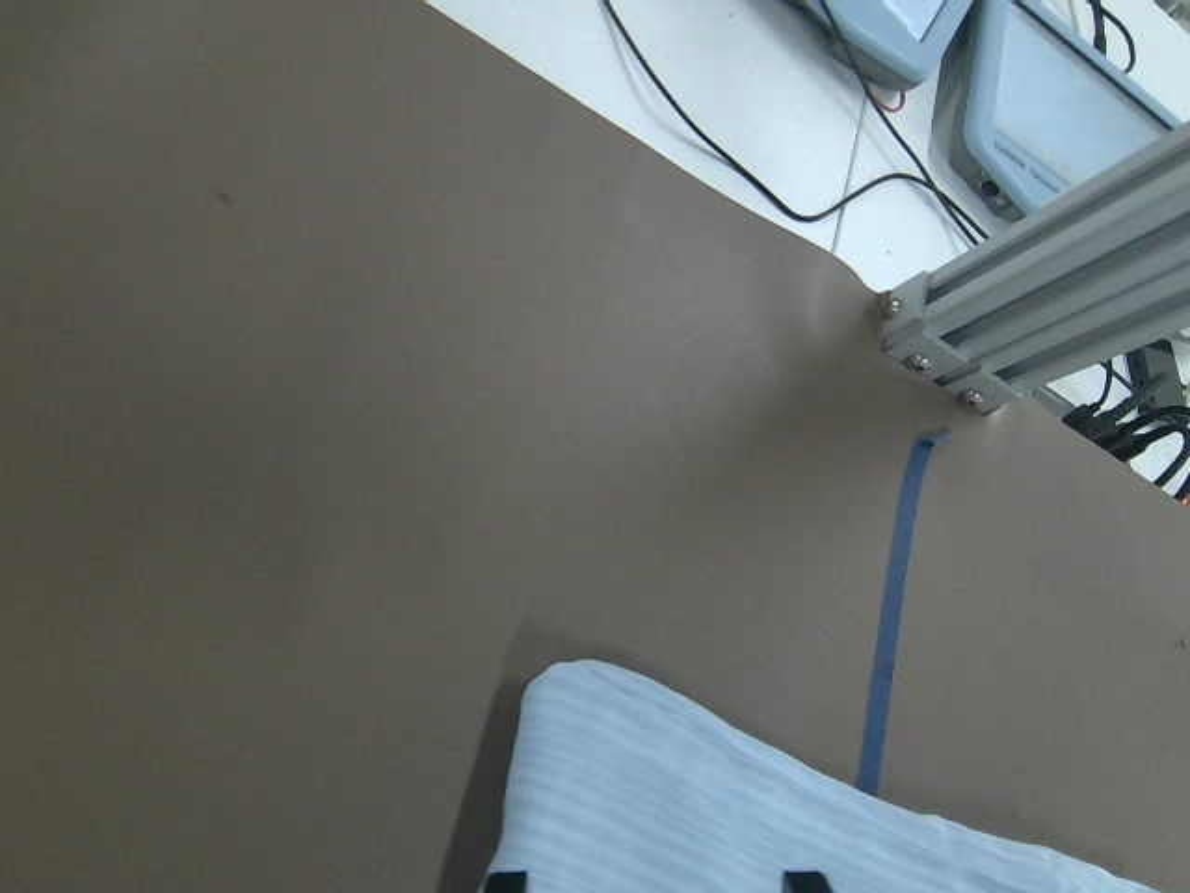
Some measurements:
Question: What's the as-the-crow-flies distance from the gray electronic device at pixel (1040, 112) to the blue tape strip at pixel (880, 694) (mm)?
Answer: 543 mm.

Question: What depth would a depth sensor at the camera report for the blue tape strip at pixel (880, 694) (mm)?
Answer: 327 mm.

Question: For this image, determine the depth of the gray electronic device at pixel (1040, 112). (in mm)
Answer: 665 mm.

